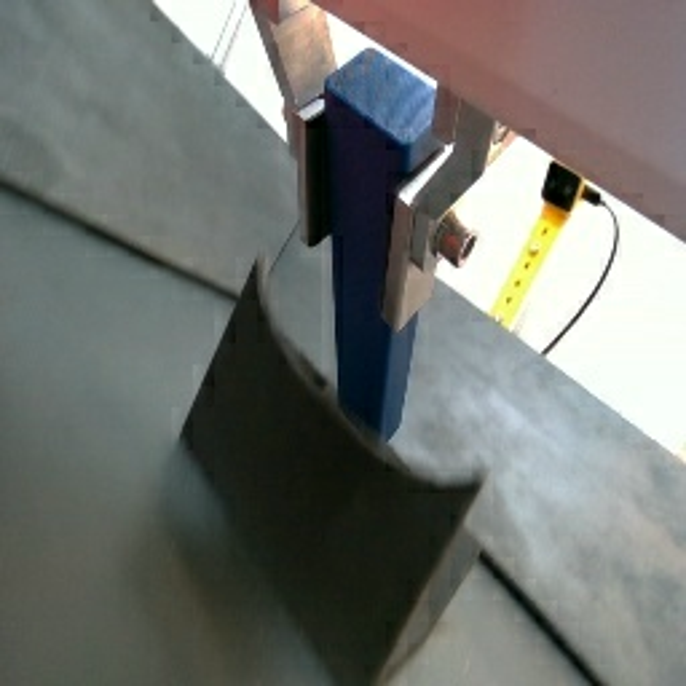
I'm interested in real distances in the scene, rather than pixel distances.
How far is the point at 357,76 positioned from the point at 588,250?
2.650 feet

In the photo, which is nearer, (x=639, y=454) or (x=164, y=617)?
(x=164, y=617)

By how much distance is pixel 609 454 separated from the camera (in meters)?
0.383

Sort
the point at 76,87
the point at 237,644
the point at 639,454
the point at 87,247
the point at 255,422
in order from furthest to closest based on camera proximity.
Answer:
the point at 639,454 > the point at 76,87 > the point at 87,247 > the point at 255,422 > the point at 237,644

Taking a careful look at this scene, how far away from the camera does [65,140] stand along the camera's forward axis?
12.73 inches

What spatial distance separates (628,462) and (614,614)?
118 millimetres

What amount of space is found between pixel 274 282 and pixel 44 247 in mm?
275

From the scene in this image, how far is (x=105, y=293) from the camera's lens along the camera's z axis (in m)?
0.272

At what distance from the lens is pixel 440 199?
108 millimetres

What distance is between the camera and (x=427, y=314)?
487mm

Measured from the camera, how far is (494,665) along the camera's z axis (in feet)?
0.726

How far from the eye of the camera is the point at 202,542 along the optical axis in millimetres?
157

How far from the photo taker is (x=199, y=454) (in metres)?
0.193

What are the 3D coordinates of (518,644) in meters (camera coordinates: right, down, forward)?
(0.116, 0.141, 0.262)

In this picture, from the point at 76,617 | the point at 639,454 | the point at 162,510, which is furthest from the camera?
the point at 639,454

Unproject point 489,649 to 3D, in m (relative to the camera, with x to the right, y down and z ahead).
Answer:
(0.086, 0.127, 0.232)

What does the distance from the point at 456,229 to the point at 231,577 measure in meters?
0.119

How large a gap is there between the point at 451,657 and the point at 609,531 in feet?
0.722

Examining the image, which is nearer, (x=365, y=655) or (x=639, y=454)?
(x=365, y=655)

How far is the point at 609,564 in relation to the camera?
327 mm

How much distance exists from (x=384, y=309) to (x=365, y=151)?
3.7cm

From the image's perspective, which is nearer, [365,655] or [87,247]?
[365,655]

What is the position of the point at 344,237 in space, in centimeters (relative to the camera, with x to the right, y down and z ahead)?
(0.3, -2.9, 15.0)
